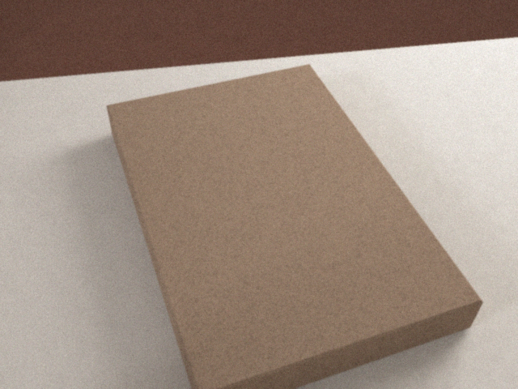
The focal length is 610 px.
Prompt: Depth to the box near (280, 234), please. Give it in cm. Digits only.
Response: 25.3

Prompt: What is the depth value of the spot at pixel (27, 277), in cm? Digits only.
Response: 26.0

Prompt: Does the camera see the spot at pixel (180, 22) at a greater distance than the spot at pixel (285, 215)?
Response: Yes

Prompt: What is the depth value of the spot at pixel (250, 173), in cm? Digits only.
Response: 27.7

